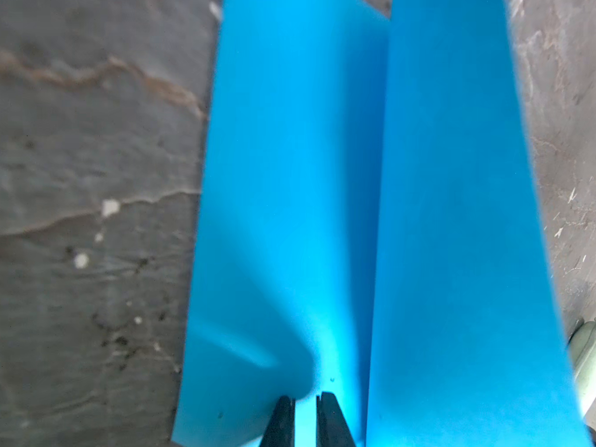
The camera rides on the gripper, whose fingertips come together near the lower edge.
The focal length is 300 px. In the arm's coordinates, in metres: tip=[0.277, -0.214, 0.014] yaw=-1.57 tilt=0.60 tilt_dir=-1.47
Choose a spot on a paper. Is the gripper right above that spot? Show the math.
Paper: at (286, 223)
Going straight down, the gripper lands at: (299, 413)
Error right in the image ≈ -0.002 m
Error up in the image ≈ 0.060 m
Image right, in the arm's axes = (cos(yaw), sin(yaw)) = (cos(-1.57), sin(-1.57)) = (0.001, -1.000)
Image up, in the arm's axes = (-sin(yaw), cos(yaw)) = (1.000, 0.001)
Move = error right × image right + error up × image up = -0.002 × (0.001, -1.000) + 0.060 × (1.000, 0.001) = (0.060, 0.002) m
Goal = tip + move = (0.277, -0.214) + (0.060, 0.002) = (0.337, -0.212) m
Distance to move = √(0.060² + 0.002²) = 0.060 m
Lined up (within 0.02 m)? 0.060 ≥ 0.02, so no
